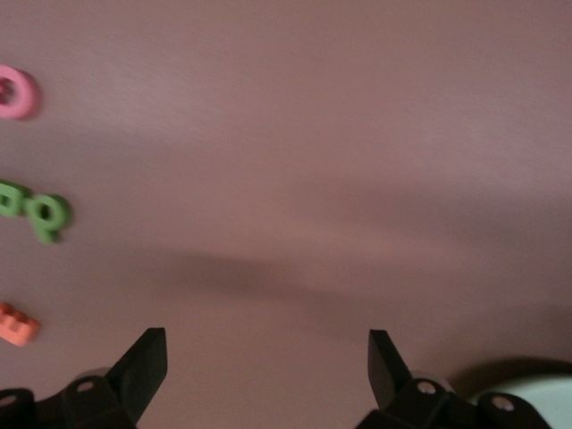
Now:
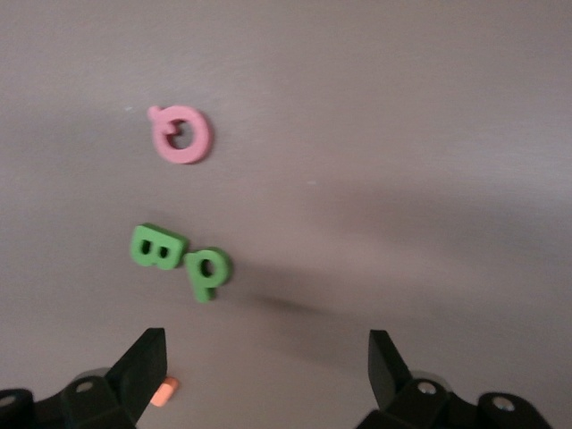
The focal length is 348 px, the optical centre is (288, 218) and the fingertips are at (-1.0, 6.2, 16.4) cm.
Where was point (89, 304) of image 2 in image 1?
out of view
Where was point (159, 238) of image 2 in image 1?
out of view
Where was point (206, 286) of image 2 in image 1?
[47, 228]
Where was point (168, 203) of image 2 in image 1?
[5, 156]
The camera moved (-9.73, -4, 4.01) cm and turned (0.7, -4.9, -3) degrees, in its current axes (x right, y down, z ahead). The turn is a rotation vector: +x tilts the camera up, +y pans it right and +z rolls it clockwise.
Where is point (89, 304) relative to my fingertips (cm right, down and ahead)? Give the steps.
Same point in image 1: out of view, so can't triangulate
Depth by eye ≈ 23.5 cm
Right of the camera ≈ -13.6 cm
Down from the camera ≈ 5.9 cm
From the fingertips = (right, down, depth) - fingertips = (-13.6, 5.9, 23.5) - (-1.0, 6.2, 16.4) = (-12.6, -0.3, 7.1) cm
Between the fingers? no
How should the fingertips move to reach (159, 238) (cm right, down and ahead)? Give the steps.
Same point in image 1: out of view, so can't triangulate
Depth by eye ≈ 21.1 cm
Right of the camera = (x - centre x) * depth / focal length = (159 - 288) * 21.1 / 348 = -7.8 cm
Down from the camera = (y - centre y) * depth / focal length = (238 - 218) * 21.1 / 348 = 1.2 cm
From the fingertips = (right, down, depth) - fingertips = (-7.8, 1.2, 21.1) - (-1.0, 6.2, 16.4) = (-6.8, -5.0, 4.7) cm
Between the fingers? no
